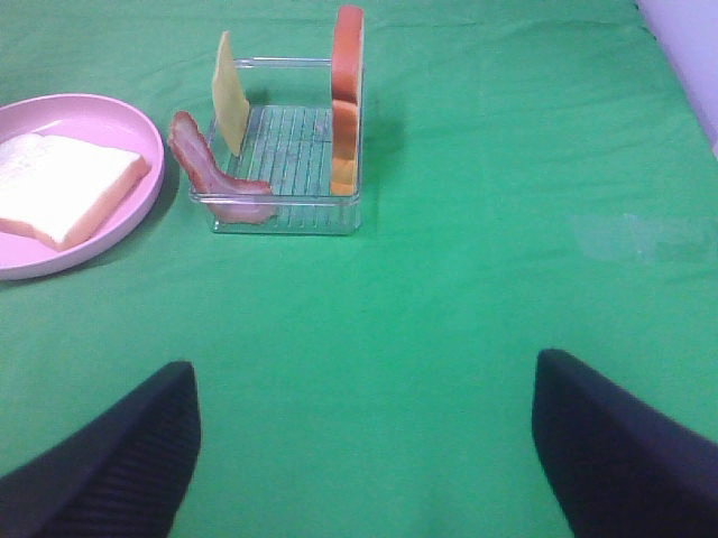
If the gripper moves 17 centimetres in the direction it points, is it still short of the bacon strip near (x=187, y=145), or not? Yes.
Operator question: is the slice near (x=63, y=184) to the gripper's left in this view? Yes.
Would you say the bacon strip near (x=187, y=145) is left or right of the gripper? Left.
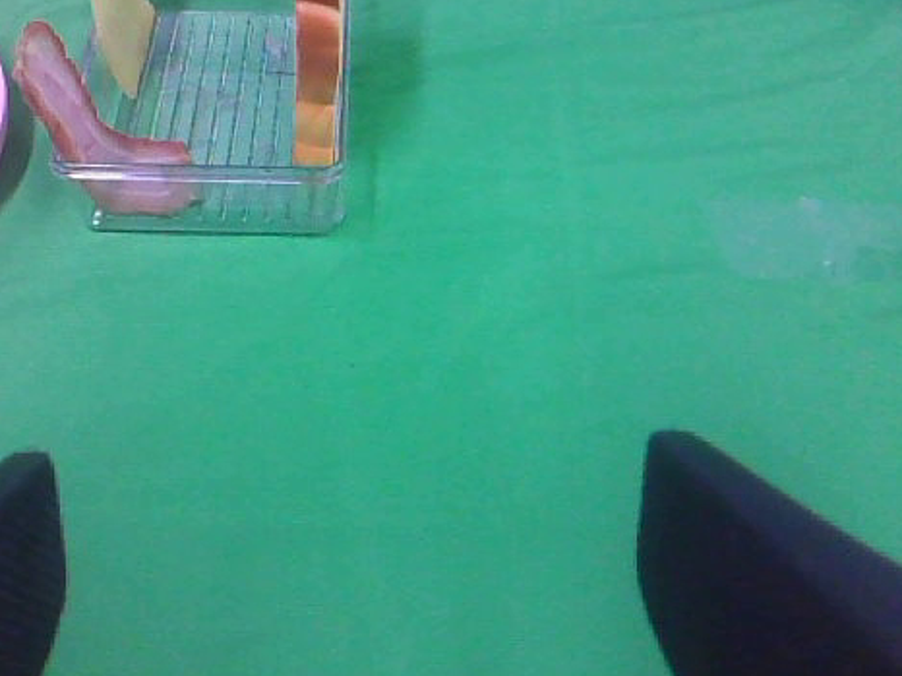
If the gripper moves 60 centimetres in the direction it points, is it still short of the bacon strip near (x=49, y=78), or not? No.
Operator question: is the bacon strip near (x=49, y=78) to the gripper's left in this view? Yes.
